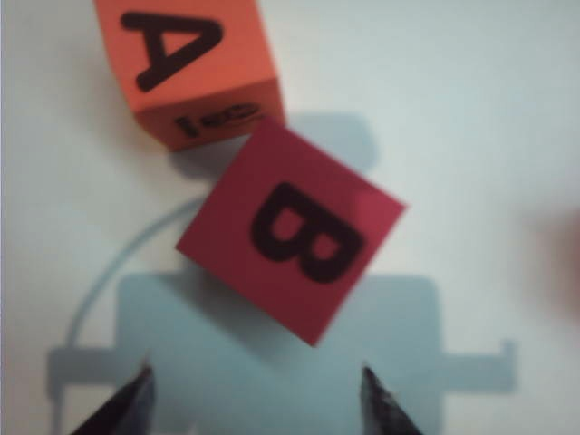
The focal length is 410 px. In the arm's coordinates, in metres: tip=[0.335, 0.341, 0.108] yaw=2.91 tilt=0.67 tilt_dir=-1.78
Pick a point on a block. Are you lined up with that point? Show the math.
Block: pixel (192, 62)
Going straight down, the gripper lands at: (279, 328)
Gap right in the picture ≈ -0.025 m
Gap up in the picture ≈ 0.087 m
Picture right, in the arm's axes = (cos(yaw), sin(yaw)) = (cos(2.91), sin(2.91)) = (-0.973, 0.230)
Picture up, in the arm's axes = (-sin(yaw), cos(yaw)) = (-0.230, -0.973)
Move = gap right · picture right + gap up · picture up = -0.025 · (-0.973, 0.230) + 0.087 · (-0.230, -0.973) = (0.004, -0.090) m
New position = tip + move = (0.335, 0.341) + (0.004, -0.090) = (0.339, 0.251) m
Length of the move = √(0.004² + (-0.090)²) = 0.090 m
Lined up (within 0.02 m)? 0.090 ≥ 0.02, so no
